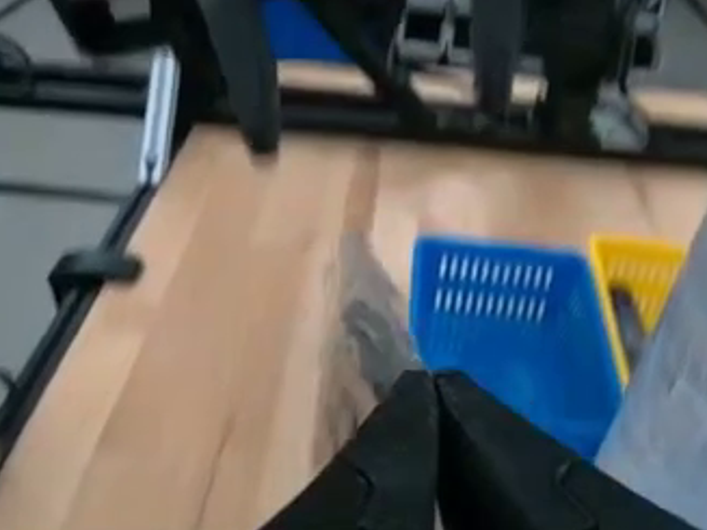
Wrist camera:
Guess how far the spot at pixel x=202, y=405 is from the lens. 40.7 cm or so.
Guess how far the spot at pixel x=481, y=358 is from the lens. 45.3 cm or so.
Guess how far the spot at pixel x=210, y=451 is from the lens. 38.2 cm or so.
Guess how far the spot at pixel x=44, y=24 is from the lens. 287.2 cm or so.
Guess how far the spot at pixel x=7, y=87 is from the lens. 67.6 cm or so.
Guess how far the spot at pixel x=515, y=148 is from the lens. 67.0 cm or so.
